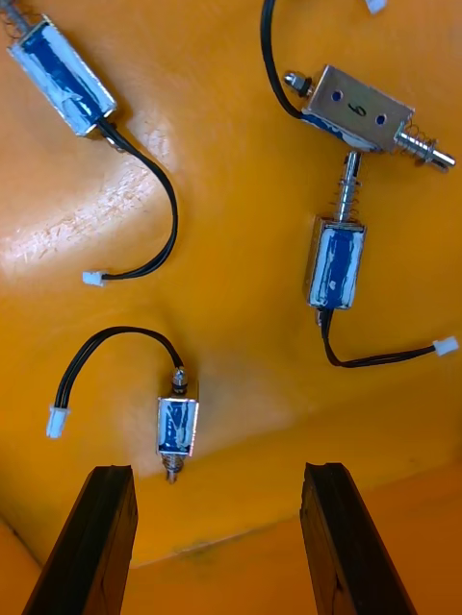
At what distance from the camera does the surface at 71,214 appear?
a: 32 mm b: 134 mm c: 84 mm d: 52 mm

b

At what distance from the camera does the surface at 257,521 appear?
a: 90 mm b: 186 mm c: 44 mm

b

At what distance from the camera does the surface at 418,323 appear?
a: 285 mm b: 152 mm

b

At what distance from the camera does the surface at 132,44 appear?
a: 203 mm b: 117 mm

b

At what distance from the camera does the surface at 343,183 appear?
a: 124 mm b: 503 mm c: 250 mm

a

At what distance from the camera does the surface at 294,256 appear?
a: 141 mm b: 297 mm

a

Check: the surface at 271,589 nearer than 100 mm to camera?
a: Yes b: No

b

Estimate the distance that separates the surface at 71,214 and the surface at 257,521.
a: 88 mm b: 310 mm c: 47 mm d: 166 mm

d

